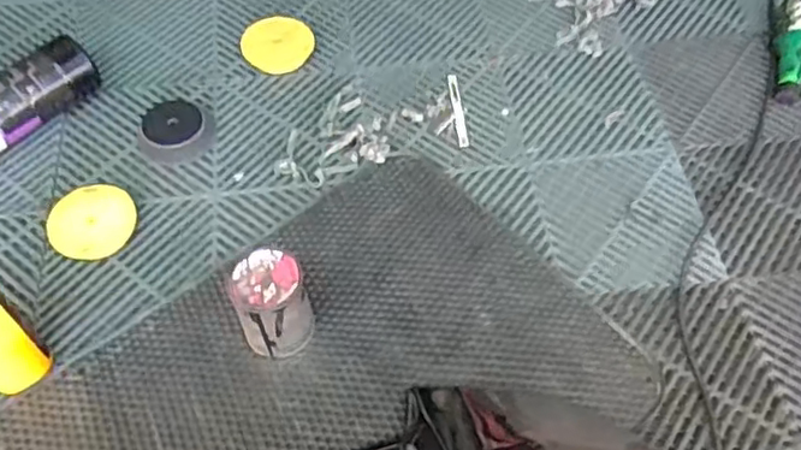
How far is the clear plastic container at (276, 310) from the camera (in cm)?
77.4
